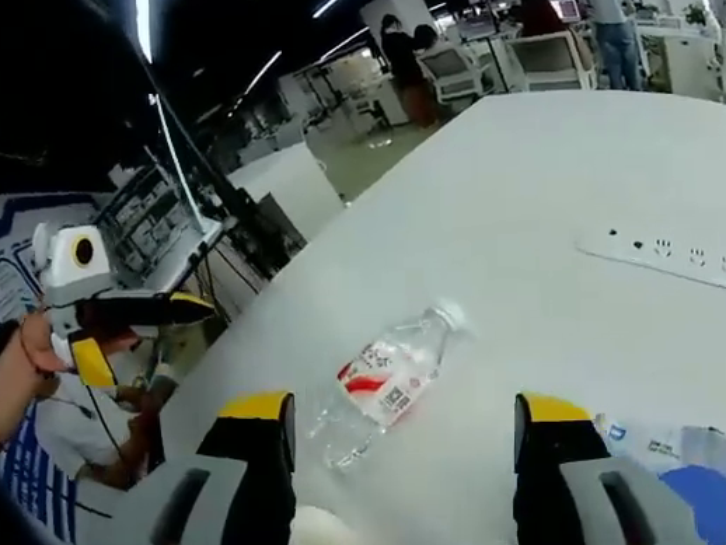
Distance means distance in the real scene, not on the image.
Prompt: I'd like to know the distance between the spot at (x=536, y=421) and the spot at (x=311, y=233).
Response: Close to 79.1 inches.

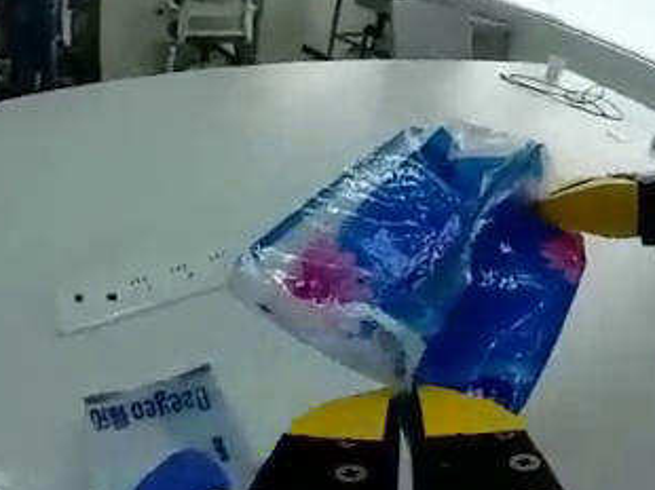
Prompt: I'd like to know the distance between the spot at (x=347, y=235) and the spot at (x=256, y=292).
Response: Close to 1.4 inches.

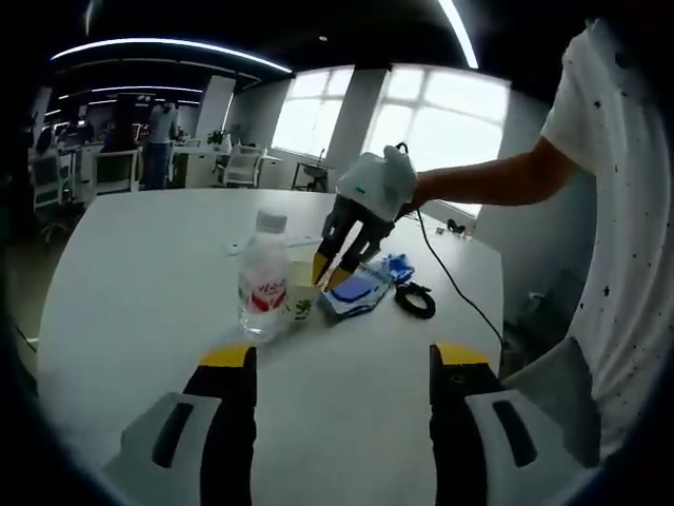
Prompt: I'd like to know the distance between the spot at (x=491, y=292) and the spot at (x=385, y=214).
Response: Close to 27.8 inches.

